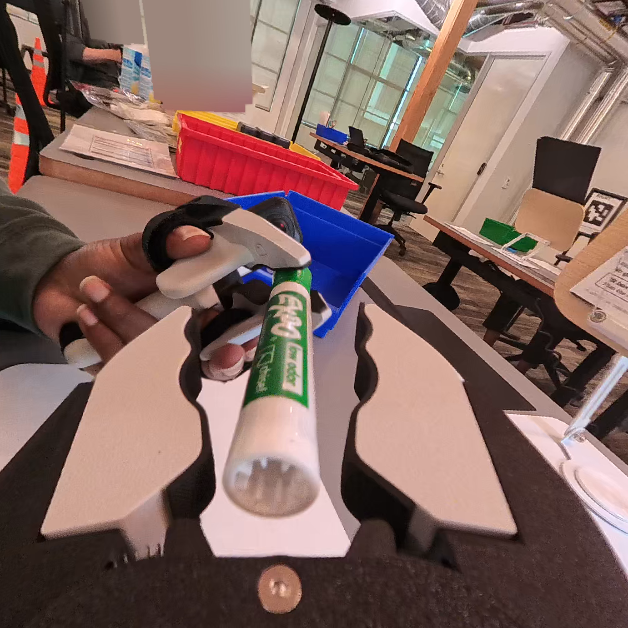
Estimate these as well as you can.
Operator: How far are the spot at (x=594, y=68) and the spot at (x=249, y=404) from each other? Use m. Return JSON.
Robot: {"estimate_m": 6.276}
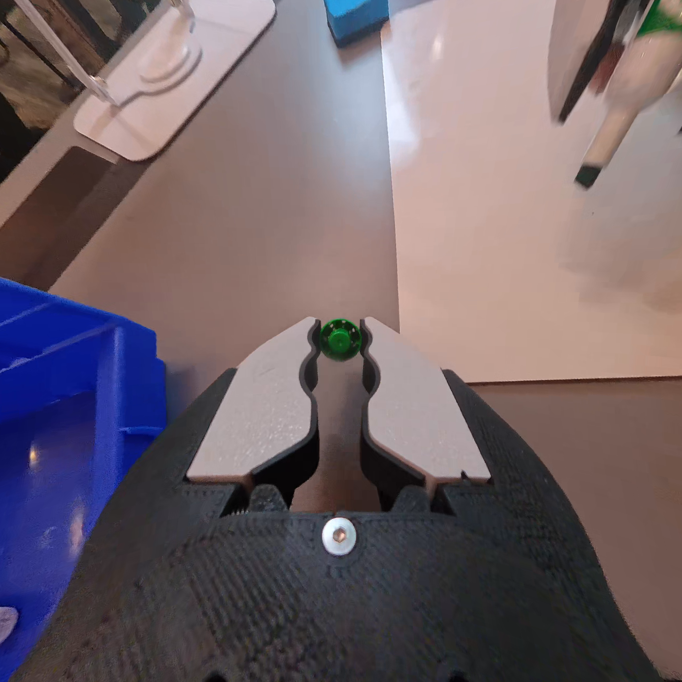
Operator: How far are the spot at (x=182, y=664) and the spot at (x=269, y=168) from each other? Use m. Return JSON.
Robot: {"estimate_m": 0.274}
